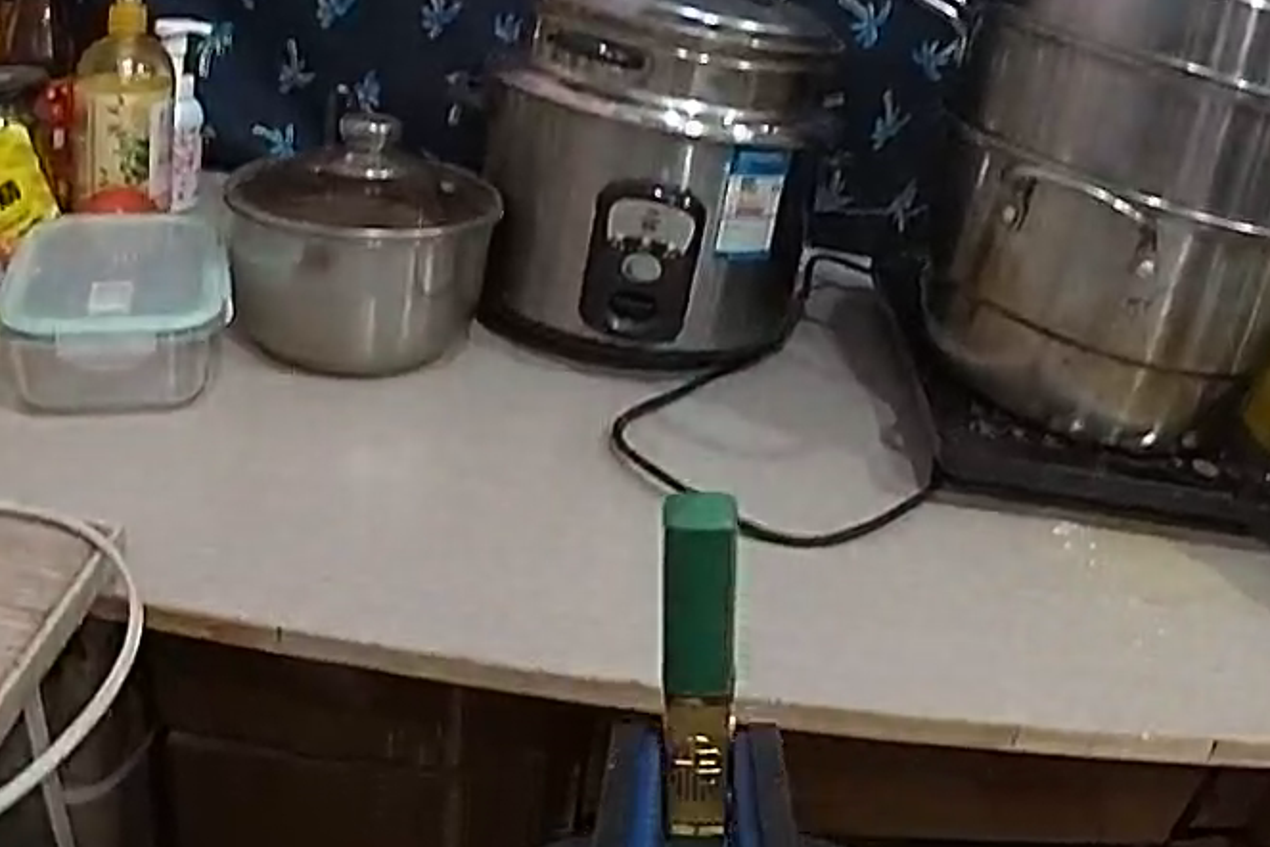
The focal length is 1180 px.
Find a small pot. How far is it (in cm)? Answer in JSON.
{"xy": [357, 244], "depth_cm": 69.6}
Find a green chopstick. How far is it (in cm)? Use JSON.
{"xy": [698, 627], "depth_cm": 11.2}
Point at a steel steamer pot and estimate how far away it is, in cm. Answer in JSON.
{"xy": [1152, 167], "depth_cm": 64.7}
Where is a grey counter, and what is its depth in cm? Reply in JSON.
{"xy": [500, 550], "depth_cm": 60.8}
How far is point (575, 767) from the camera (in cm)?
73.3
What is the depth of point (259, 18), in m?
0.992
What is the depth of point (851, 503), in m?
0.718
